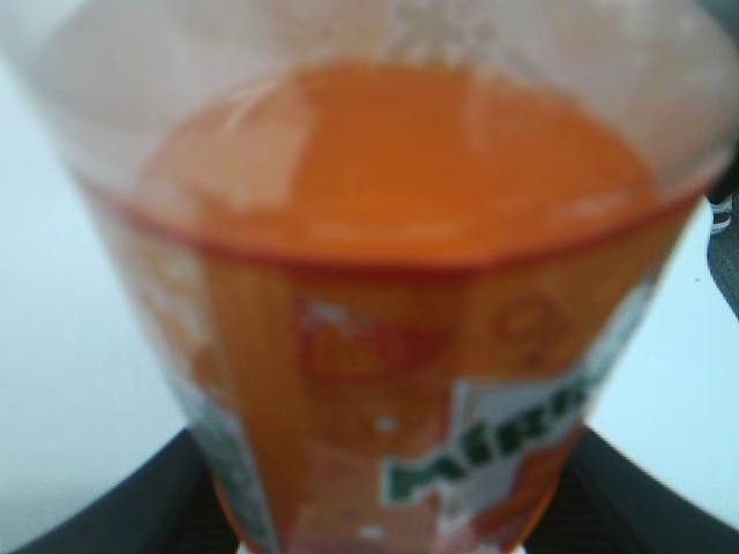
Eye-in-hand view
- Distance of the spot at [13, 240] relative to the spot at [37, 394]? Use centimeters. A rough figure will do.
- Just about 8 centimeters.
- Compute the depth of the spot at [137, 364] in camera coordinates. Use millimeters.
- 203 millimeters from the camera.
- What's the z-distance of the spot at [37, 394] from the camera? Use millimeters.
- About 196 millimeters from the camera.
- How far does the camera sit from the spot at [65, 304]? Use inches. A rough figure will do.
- I'd say 9 inches.
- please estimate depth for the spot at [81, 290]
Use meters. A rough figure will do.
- It's 0.22 meters away.
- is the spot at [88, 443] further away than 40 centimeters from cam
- No
